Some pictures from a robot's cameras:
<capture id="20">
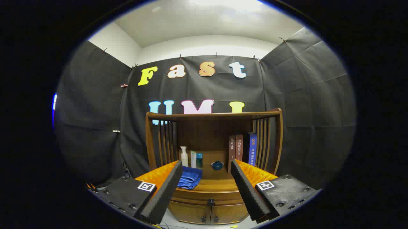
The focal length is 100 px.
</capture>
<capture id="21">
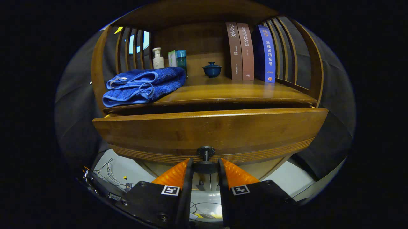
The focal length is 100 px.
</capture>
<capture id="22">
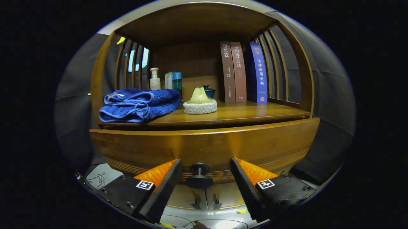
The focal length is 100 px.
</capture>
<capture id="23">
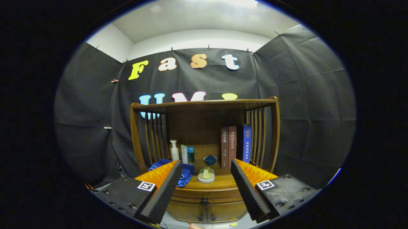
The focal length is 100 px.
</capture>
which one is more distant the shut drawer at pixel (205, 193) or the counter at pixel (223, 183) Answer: It's the counter.
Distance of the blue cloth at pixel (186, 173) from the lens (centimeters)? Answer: 38 cm from the camera.
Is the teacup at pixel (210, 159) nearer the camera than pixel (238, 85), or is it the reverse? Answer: The teacup at pixel (210, 159) is nearer the lens.
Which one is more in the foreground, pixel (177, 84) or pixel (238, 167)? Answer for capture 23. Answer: Pixel (238, 167) sits closer.
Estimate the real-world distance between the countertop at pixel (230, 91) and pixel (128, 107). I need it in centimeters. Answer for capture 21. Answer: Straight line: 20 cm.
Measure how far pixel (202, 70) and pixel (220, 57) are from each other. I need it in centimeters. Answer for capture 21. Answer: I get 11 cm.
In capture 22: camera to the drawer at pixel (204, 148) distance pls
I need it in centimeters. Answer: It's roughly 13 cm from the lens.
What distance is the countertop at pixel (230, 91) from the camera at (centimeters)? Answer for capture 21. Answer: About 18 cm from the camera.
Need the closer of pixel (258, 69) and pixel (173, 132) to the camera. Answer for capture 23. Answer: The closer one is pixel (173, 132).
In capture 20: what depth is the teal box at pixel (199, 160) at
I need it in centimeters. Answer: The depth is 58 cm.
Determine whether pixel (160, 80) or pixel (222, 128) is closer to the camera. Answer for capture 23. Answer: Closer: pixel (222, 128)
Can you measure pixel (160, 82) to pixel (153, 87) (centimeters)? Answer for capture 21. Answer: Somewhere around 4 cm.
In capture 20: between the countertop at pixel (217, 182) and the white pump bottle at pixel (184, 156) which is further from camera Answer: That would be the white pump bottle.
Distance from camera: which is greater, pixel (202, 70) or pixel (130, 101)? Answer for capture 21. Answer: My answer is pixel (202, 70).
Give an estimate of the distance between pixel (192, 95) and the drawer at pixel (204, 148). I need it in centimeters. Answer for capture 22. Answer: 13 cm
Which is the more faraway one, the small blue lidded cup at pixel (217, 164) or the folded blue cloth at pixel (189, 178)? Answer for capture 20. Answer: the small blue lidded cup
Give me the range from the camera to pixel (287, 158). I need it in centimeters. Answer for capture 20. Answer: It's 68 cm away.
